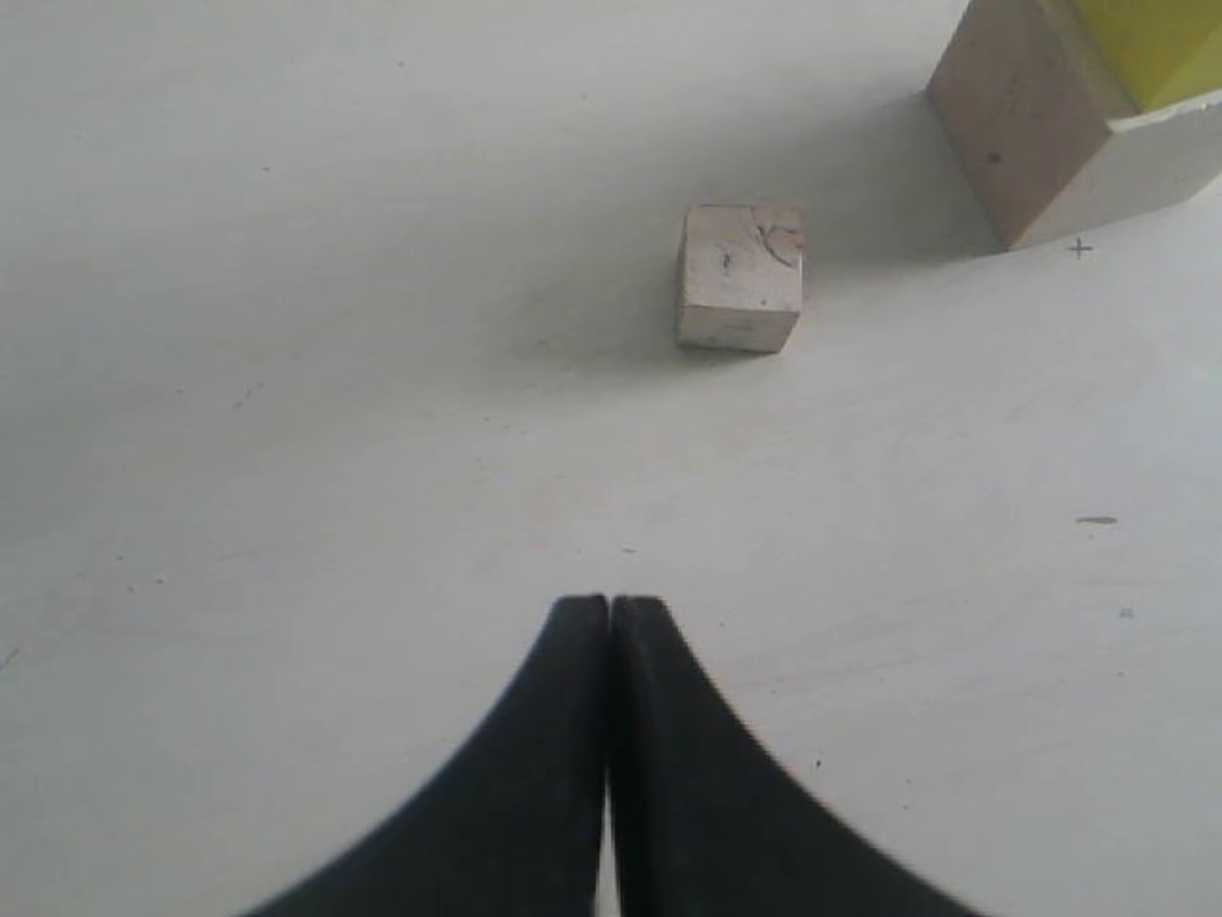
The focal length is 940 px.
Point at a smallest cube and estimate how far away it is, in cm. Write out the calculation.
Location: (739, 297)
Edge pixels: (740, 207), (740, 350)
Size in pixels = 350 - 207 = 143 px
Physical size ~ 5.1 cm
Depth = focal length * physical size / size in pixels = 940 * 5.1 / 143 = 33.5 cm
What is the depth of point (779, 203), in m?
0.37
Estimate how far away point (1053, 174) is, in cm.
32.4
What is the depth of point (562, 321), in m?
0.36
